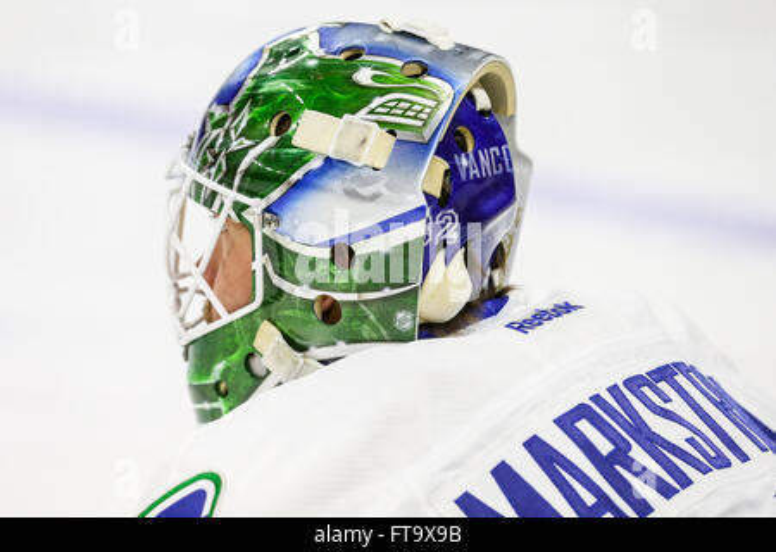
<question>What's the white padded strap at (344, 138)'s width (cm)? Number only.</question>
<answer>3.3</answer>
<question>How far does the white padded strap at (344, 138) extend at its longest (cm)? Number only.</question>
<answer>7.3</answer>
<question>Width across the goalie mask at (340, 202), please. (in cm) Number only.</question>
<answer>25.1</answer>
